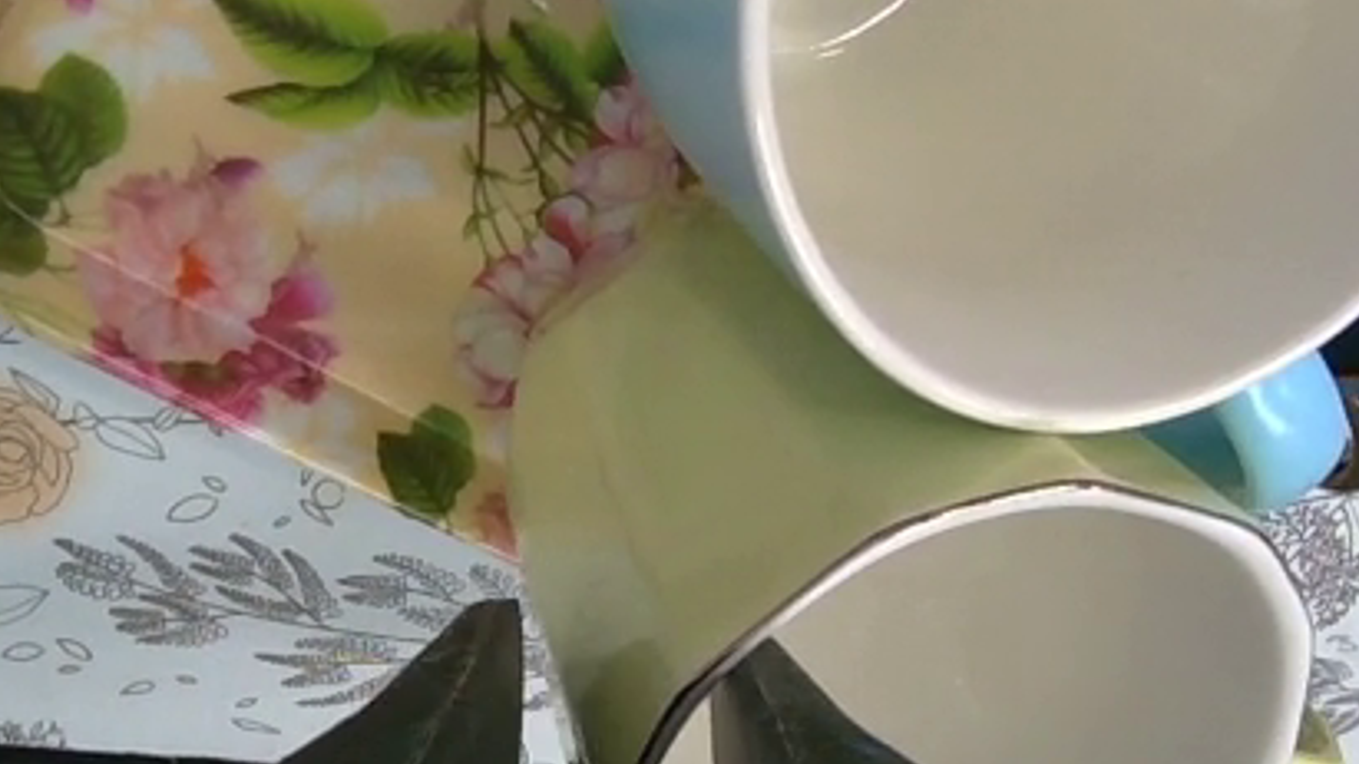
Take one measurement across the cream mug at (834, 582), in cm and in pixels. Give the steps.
Actual size ≈ 6.9 cm
Edges: (562, 686), (1168, 456)
Size in the image = √((1168 - 562)² + (686 - 456)²) = 648 px
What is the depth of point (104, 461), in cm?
22.1
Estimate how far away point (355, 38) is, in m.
0.20
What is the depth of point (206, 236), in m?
0.20
